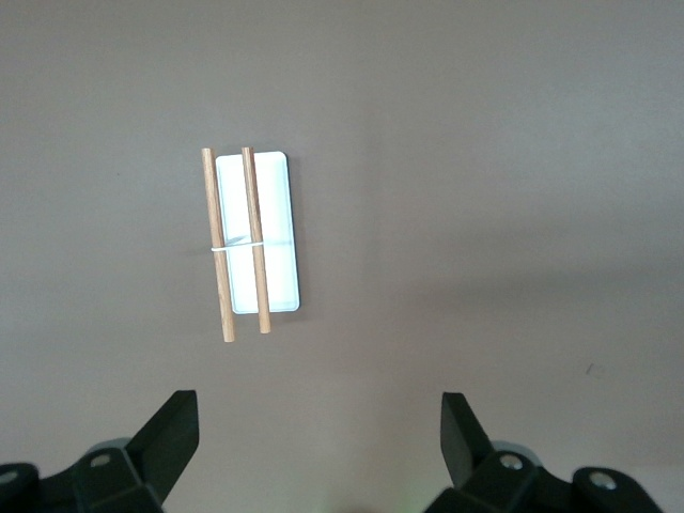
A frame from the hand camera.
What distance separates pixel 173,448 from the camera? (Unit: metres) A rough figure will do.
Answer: Somewhere near 0.13 metres.
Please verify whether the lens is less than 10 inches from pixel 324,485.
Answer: No.
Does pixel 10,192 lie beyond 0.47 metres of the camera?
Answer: Yes.
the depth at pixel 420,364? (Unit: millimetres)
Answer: It's about 652 millimetres away.
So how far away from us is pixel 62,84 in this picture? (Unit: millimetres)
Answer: It's 607 millimetres away.
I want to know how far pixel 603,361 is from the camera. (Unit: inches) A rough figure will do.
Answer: I'd estimate 25 inches.
